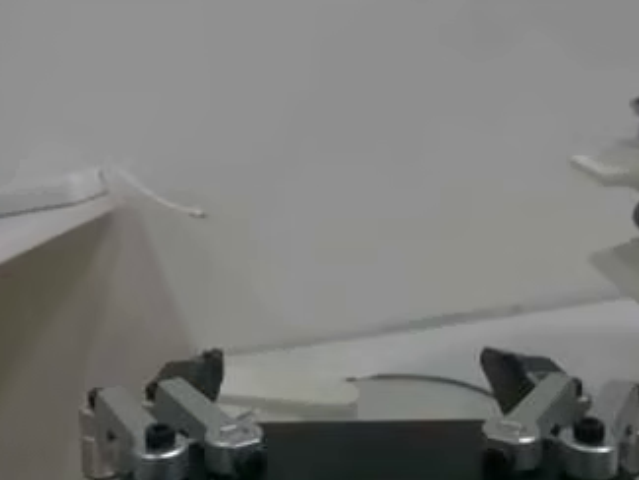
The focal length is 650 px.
camera-to-point (236, 42) distance = 65.9 centimeters
camera-to-point (478, 138) distance = 65.8 centimeters
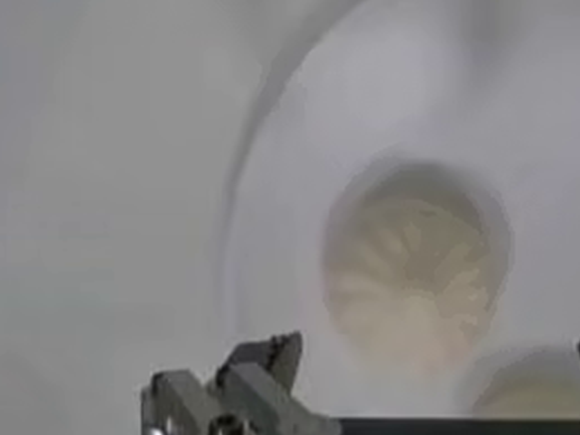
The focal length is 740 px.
camera-to-point (552, 384) distance = 34.5 centimeters
camera-to-point (478, 16) distance = 33.6 centimeters
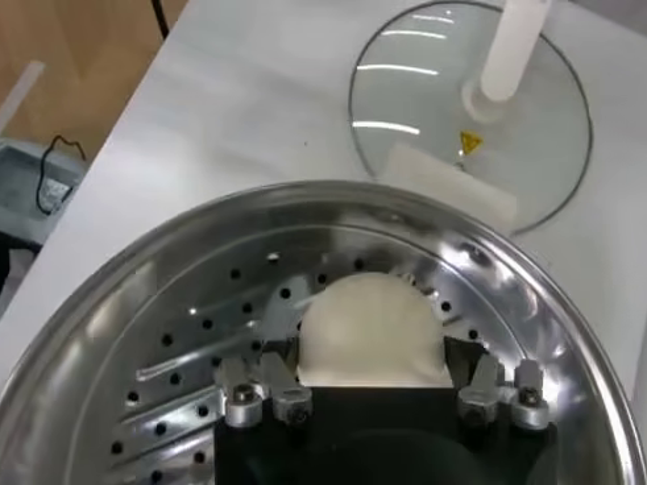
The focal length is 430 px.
camera-to-perforated tray near (174, 381) distance = 25.7 centimeters
camera-to-point (262, 165) distance = 45.2 centimeters
